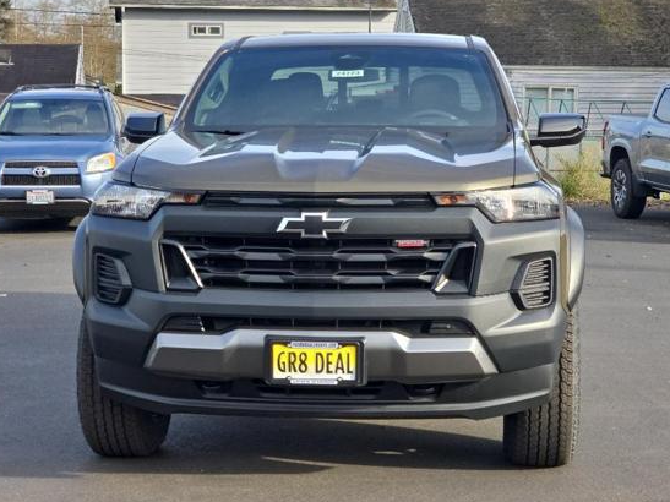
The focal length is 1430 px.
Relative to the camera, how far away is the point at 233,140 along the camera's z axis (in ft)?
21.0

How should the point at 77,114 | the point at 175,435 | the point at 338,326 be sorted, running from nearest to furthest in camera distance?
the point at 338,326, the point at 175,435, the point at 77,114

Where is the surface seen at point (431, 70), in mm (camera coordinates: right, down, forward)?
(490, -915, 7233)

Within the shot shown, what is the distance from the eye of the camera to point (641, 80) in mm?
43257

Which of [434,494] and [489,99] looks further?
[489,99]

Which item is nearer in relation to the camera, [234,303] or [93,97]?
[234,303]

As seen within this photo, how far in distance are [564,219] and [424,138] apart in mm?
841

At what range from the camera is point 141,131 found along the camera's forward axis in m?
7.44

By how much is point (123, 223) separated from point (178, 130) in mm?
1285

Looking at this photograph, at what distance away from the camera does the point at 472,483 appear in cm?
611

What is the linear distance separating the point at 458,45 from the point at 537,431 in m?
2.29

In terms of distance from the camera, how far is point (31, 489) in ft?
19.8

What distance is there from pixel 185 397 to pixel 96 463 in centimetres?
92

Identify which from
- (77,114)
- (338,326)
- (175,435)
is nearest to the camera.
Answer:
(338,326)

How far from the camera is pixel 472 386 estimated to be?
563cm

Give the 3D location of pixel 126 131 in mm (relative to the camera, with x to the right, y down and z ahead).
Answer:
(-1092, -626, 7490)

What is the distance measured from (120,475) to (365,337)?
1.46 meters

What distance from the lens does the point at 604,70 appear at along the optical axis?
42916 millimetres

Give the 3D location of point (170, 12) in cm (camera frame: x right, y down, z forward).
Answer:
(-620, -900, 5394)

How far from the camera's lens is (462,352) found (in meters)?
5.46

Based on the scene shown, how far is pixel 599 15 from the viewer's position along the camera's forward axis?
144 feet

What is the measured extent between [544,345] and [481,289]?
1.22ft

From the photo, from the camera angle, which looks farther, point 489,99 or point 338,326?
point 489,99
